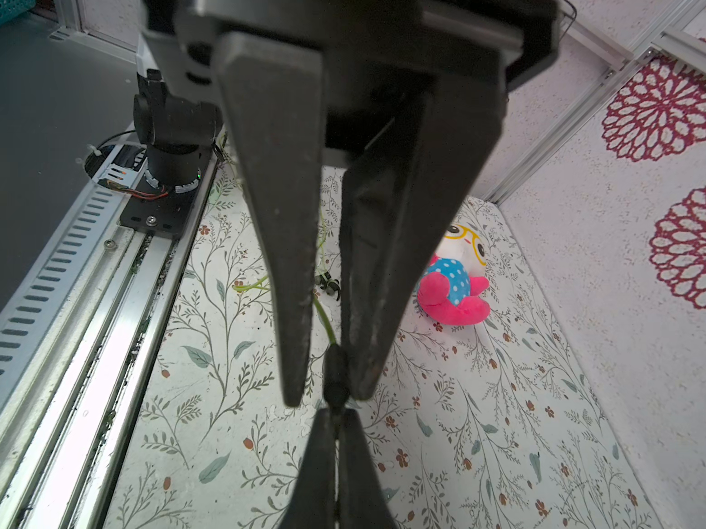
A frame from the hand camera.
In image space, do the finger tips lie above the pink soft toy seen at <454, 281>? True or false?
False.
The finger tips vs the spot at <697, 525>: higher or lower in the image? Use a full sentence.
The finger tips are higher in the image.
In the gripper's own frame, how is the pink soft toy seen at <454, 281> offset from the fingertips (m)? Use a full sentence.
In the end effector's own frame, reaching the pink soft toy seen at <454, 281> takes a move of 0.18 m to the right, 0.16 m down and 0.35 m forward.
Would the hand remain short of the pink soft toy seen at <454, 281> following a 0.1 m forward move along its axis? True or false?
True.
